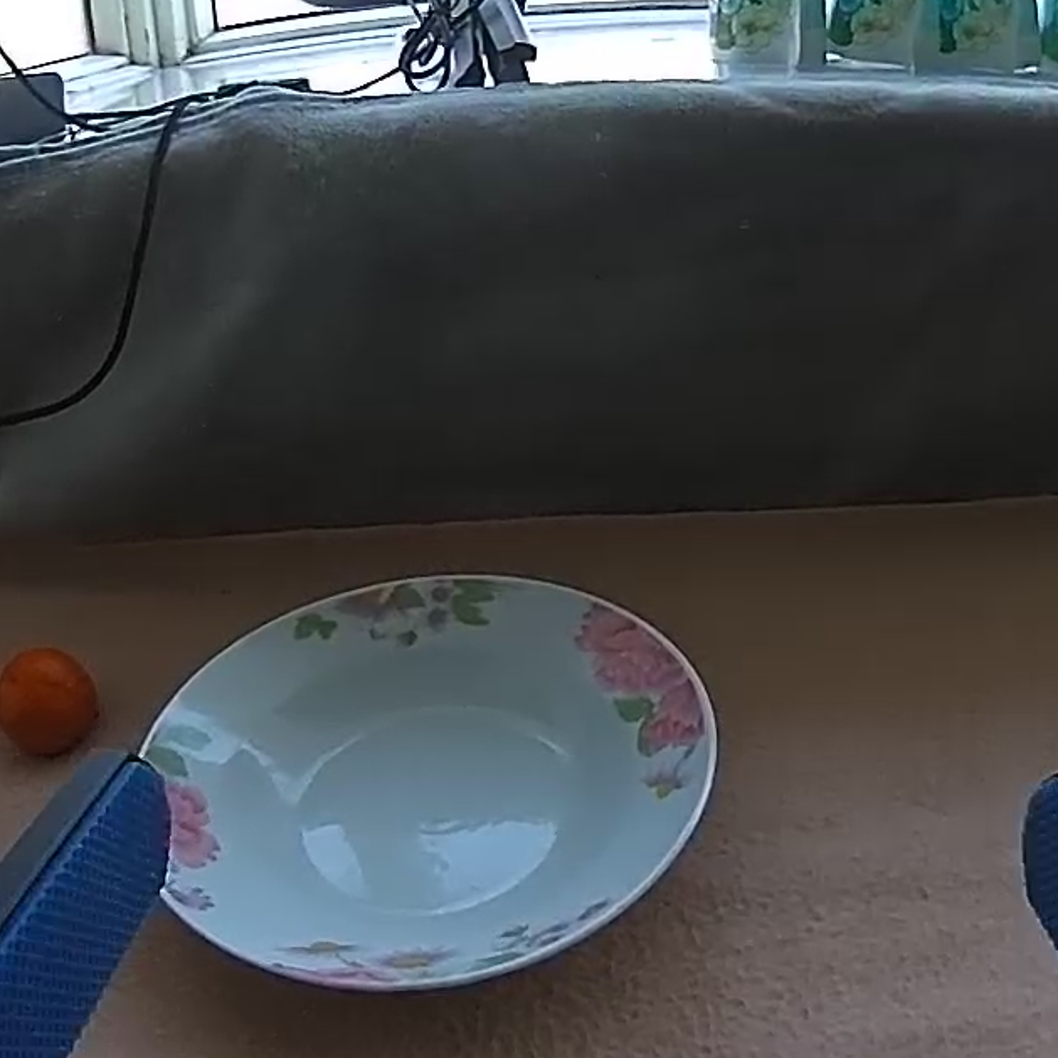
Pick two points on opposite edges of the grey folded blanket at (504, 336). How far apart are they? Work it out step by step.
Physical span ≈ 17.5 cm
Edge pixels: (499, 91), (508, 517)
Apparent span = √((508 - 499)² + (517 - 91)²) = 426 px
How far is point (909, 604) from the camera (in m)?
0.38
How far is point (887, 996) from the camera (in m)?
0.24
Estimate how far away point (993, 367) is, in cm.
40.0
